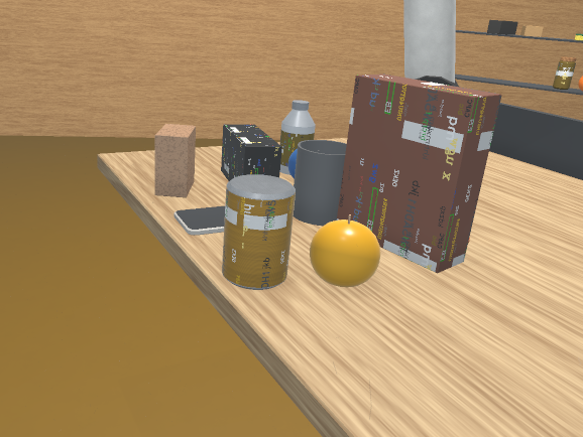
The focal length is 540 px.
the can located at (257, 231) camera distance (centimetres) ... 55.5
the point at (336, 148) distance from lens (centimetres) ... 81.4
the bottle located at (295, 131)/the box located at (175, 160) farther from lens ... bottle
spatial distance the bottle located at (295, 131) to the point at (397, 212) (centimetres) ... 33.1
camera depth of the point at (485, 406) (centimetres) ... 45.0
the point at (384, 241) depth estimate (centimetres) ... 71.6
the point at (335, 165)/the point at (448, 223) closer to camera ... point at (448, 223)
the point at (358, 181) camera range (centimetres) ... 72.9
